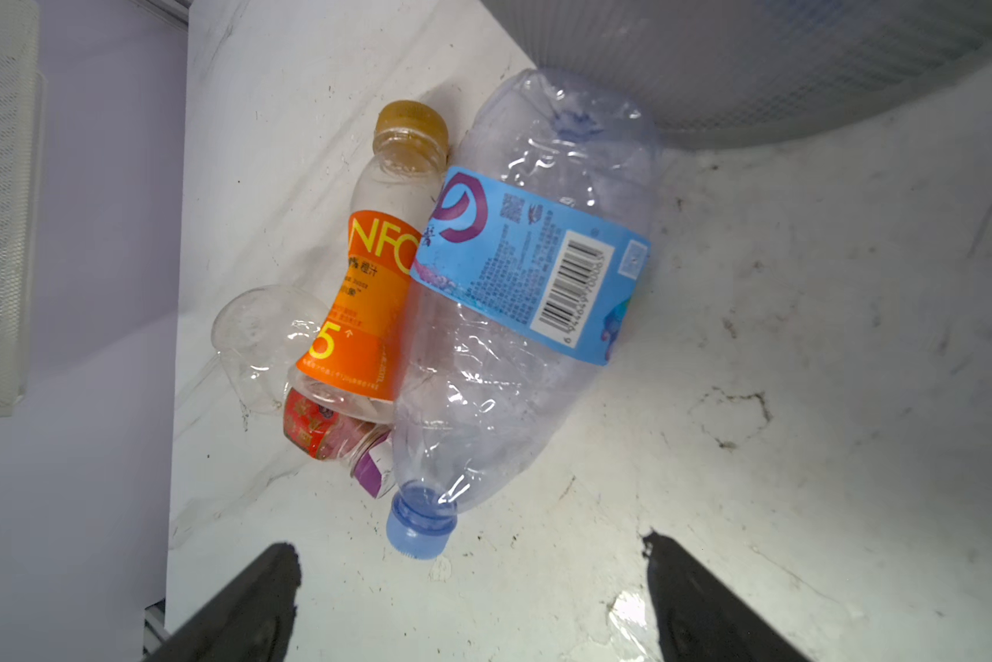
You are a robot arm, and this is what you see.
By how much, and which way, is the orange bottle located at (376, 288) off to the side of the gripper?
3.9 cm left.

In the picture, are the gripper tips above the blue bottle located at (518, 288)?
No.

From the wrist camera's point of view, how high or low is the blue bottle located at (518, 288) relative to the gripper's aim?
3.4 cm up.

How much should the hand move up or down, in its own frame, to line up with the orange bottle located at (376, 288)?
2.7 cm up.

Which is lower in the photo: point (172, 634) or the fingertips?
Point (172, 634).

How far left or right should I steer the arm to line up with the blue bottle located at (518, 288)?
2.2 cm right.

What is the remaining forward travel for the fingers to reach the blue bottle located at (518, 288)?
8.4 cm.

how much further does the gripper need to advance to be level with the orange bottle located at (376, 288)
10.3 cm.

